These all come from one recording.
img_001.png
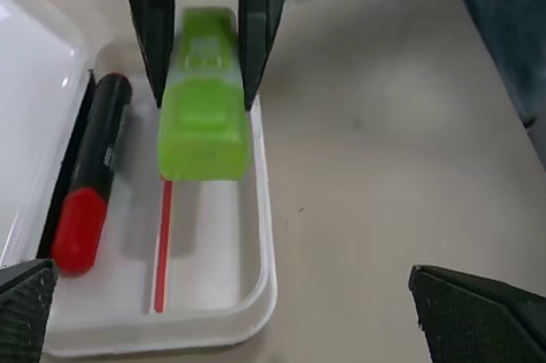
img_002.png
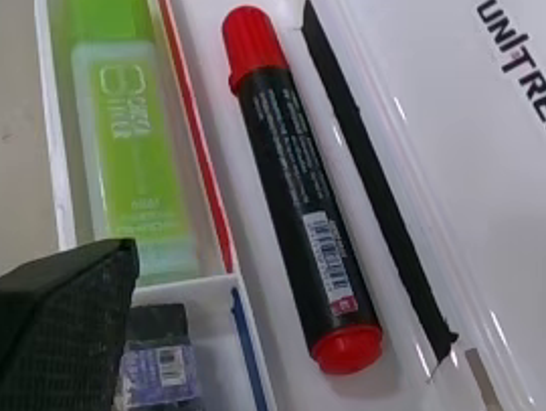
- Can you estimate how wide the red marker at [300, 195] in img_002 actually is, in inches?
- approx. 0.7 in
